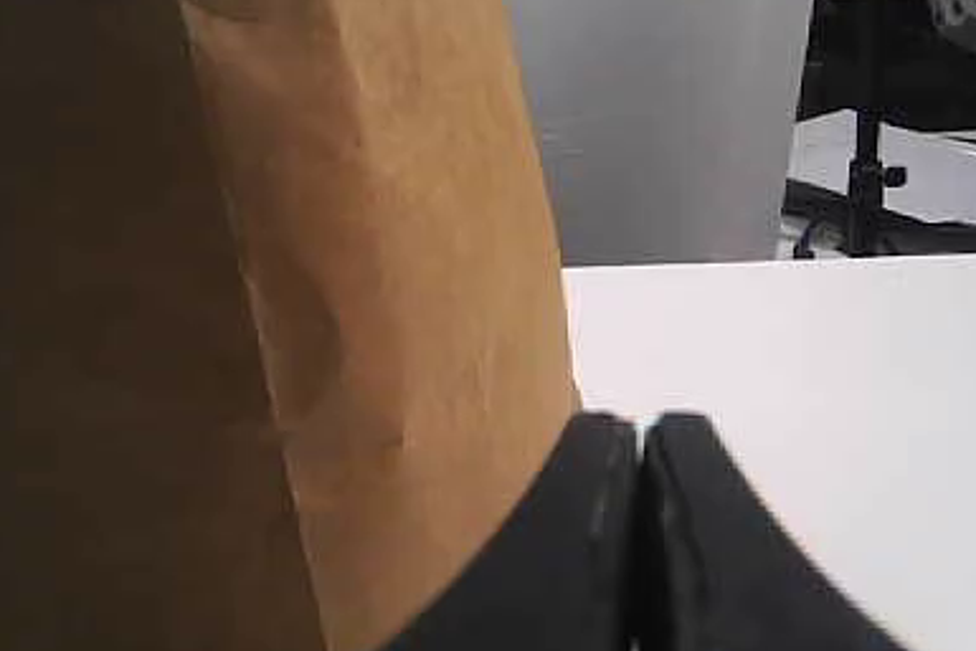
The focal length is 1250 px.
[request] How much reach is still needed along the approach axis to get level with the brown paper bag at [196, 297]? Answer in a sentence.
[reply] Measured along the approach axis, the fingertips are short of the brown paper bag at [196, 297] by 13.5 centimeters.
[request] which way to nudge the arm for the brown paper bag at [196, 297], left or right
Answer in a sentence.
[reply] Compared with the jaws, the brown paper bag at [196, 297] is off to the left.
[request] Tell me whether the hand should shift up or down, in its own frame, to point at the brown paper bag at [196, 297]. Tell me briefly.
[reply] Shift down.
